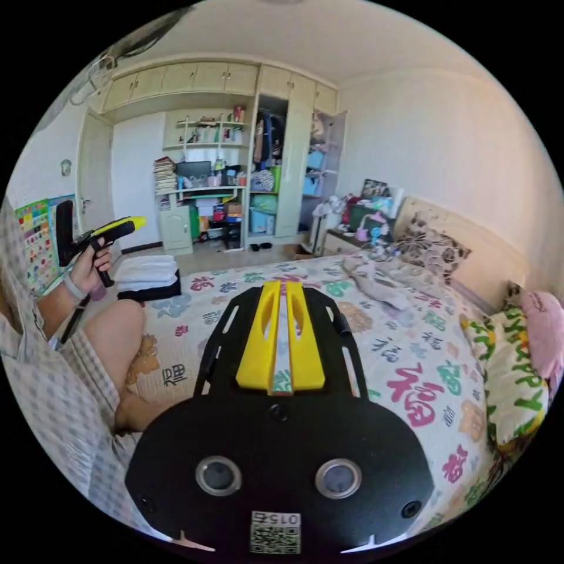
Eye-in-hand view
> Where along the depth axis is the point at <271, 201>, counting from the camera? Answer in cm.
About 221.2cm from the camera.
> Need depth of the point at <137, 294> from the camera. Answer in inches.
Estimated at 20.6in.
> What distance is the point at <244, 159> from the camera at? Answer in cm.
It's 182.7cm away.
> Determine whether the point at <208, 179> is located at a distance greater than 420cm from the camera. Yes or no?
no
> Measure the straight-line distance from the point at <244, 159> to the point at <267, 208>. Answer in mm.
About 779mm.
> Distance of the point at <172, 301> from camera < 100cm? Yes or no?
yes
